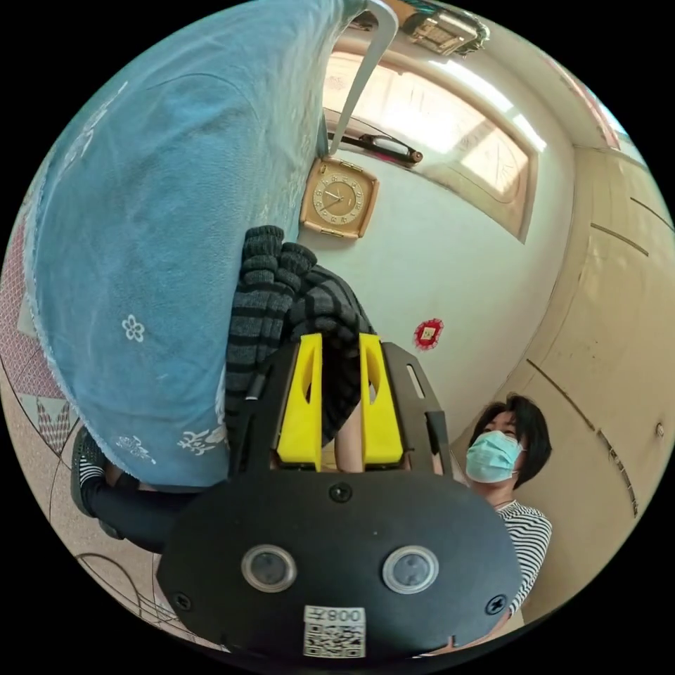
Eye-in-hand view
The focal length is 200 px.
What is the distance between the camera and the spot at pixel column 312, row 488?
1. 7.8cm
2. 2.9cm
3. 4.8cm

3.

What is the distance between the camera and the spot at pixel column 305, row 510?
1. 6.2cm
2. 4.2cm

2.

What is the distance between the camera and the spot at pixel column 299, row 485?
1. 3.0cm
2. 12.2cm
3. 4.8cm
4. 7.7cm

3.

What is the distance between the camera and the spot at pixel column 271, row 496?
1. 2.2cm
2. 4.5cm

2.

What is the distance between the camera and the spot at pixel column 380, row 512?
1. 4.2cm
2. 6.7cm
3. 10.7cm
4. 2.6cm

1.

